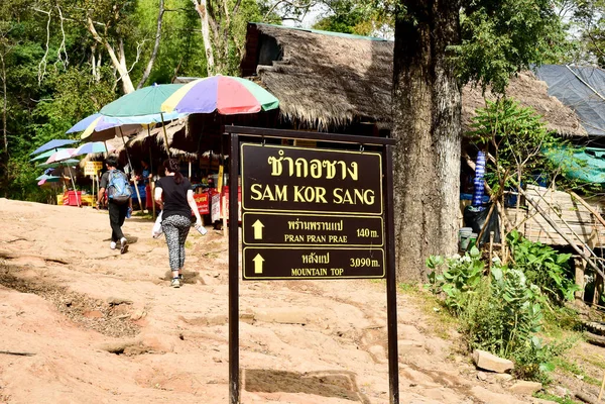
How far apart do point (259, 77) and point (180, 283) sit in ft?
21.2

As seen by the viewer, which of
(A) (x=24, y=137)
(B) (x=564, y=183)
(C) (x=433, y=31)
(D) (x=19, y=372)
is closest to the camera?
(D) (x=19, y=372)

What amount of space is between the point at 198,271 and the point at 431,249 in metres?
3.16

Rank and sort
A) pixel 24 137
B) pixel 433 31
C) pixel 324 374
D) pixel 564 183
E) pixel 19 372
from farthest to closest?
pixel 24 137
pixel 564 183
pixel 433 31
pixel 324 374
pixel 19 372

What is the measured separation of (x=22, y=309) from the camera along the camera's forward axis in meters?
5.83

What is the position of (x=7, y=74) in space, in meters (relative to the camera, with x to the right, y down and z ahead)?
(-13.68, -5.91, 32.25)

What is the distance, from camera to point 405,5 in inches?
373

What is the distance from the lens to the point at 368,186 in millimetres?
4797

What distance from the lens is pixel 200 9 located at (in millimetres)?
23844

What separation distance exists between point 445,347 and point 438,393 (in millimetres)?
1320

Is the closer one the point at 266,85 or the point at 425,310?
the point at 425,310

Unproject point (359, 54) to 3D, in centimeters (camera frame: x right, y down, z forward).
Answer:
(132, -342, 1609)

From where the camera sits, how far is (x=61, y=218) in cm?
1311

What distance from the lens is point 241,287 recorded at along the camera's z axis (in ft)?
28.4

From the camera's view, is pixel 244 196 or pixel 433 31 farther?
pixel 433 31

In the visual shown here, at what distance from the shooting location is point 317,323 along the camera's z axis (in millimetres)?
7414

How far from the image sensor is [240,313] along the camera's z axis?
7125mm

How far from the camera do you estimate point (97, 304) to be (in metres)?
6.71

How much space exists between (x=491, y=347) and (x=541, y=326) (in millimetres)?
1212

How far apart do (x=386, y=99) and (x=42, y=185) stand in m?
20.2

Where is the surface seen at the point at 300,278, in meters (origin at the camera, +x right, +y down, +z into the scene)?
(-0.01, 0.49, 4.48)

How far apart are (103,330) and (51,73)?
80.6 ft

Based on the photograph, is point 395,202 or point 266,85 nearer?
point 395,202
